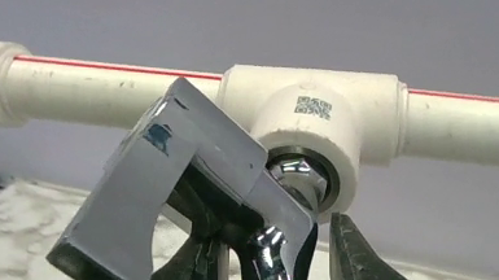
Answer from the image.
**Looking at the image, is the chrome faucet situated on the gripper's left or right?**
left

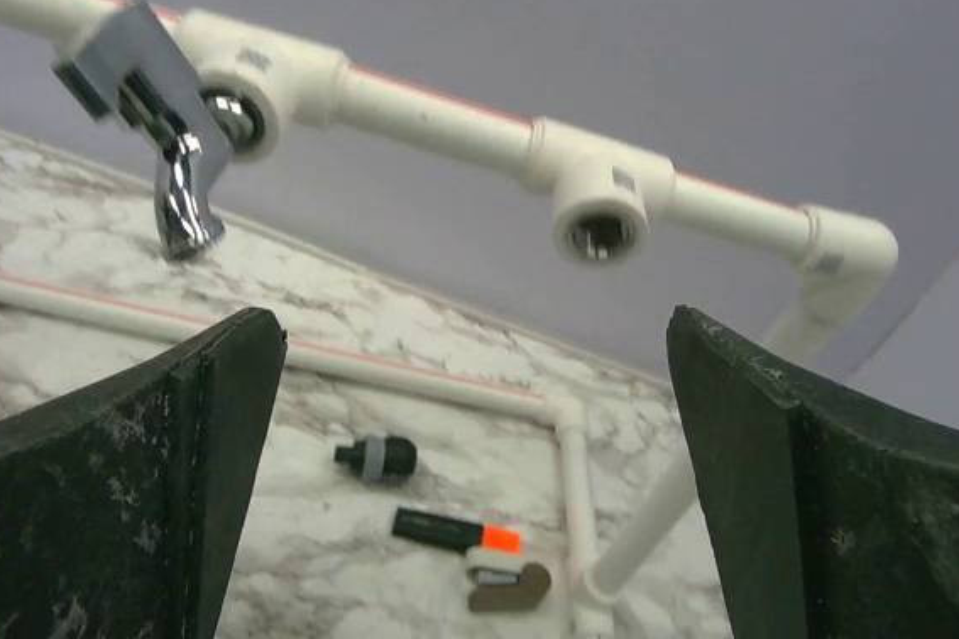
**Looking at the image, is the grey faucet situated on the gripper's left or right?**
left

